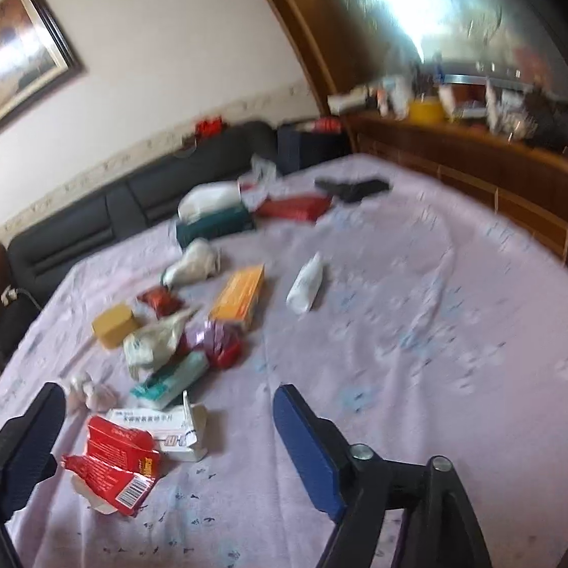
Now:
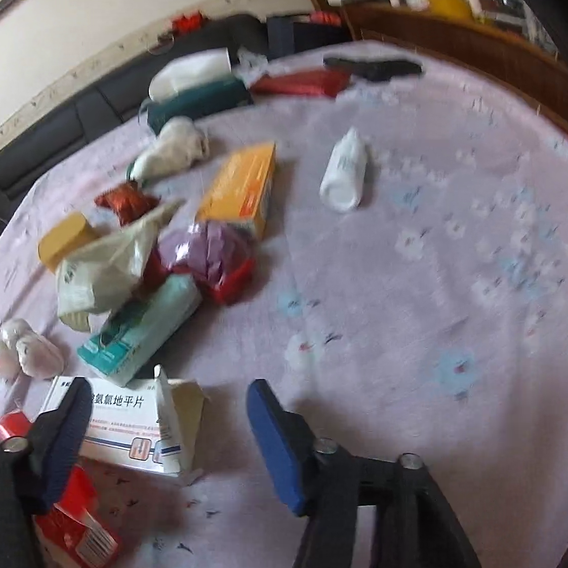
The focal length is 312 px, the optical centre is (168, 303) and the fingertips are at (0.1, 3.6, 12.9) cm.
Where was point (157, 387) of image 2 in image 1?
[185, 406]
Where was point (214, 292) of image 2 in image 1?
[217, 361]
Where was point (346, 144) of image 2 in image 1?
[309, 267]
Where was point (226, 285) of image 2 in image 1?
[224, 357]
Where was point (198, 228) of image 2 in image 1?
[210, 324]
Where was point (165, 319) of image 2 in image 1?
[188, 375]
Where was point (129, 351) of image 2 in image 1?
[166, 389]
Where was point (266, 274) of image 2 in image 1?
[248, 352]
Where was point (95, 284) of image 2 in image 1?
[153, 349]
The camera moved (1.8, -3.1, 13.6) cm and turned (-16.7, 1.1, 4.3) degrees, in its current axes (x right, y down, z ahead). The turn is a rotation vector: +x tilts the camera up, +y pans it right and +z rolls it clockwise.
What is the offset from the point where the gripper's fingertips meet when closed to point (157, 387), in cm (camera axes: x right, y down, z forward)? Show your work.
Match in image 1: (185, 406)
Lens distortion: small
Without the rotation = (185, 406) rotated by (16.7, -1.1, -4.3) degrees = (182, 310)
Disparity in y = 310 - 387 = -77 px
Pixels from centre = 310 - 303 = 7 px
Depth = (focal length · move down - pixels from centre · move ahead) / disparity = (312 · (-3.1) - 7 · 13.6) / (-77) = (-967.2 - 95.2) / (-77) = -1062.4 / (-77) = 13.8 cm
Right of the camera = (x - centre x) · depth / focal length = (157 - 168) · 13.8 / 312 = -0.5 cm
Down from the camera = (y - centre y) · depth / focal length = (387 - 303) · 13.8 / 312 = 3.7 cm
Offset = (right, down, depth) - fingertips = (-0.5, 3.7, 13.8) - (0.1, 3.6, 12.9) = (-0.6, 0.1, 0.9) cm
Between the fingers? maybe
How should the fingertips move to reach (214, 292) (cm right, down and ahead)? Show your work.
Match in image 1: (217, 361)
Lens distortion: too large to triangulate
Estimated depth ≈ 18.4 cm
Right of the camera = (x - centre x) · depth / focal length = (214 - 168) · 18.4 / 312 = 2.7 cm
Down from the camera = (y - centre y) · depth / focal length = (292 - 303) · 18.4 / 312 = -0.6 cm
Offset = (right, down, depth) - fingertips = (2.7, -0.6, 18.4) - (0.1, 3.6, 12.9) = (2.6, -4.2, 5.5) cm
Between the fingers? no
